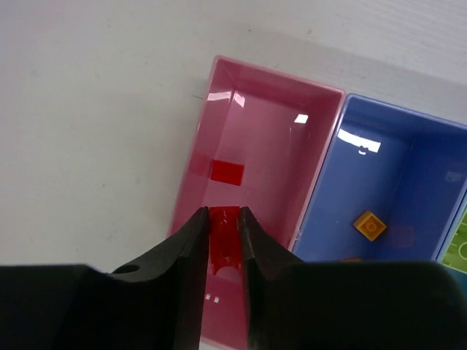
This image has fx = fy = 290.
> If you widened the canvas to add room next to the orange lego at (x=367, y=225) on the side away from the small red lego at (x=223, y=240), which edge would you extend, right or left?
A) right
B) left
A)
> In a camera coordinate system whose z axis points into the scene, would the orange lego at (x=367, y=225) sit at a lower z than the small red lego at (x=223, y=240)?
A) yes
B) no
B)
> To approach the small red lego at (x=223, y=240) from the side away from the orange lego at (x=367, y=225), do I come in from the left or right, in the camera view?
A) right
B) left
B)
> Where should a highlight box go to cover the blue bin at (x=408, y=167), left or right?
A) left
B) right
B)
